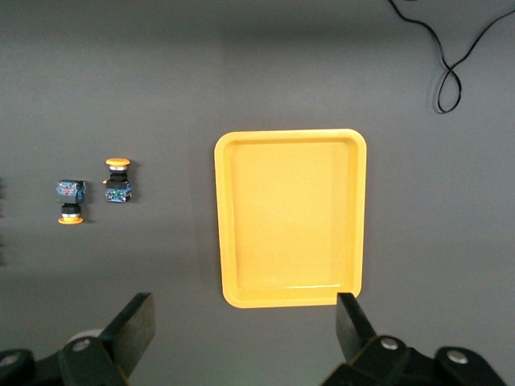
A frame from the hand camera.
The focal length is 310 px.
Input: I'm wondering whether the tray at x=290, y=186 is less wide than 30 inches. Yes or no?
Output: Yes.
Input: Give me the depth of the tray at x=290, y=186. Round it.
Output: 58 centimetres, roughly.
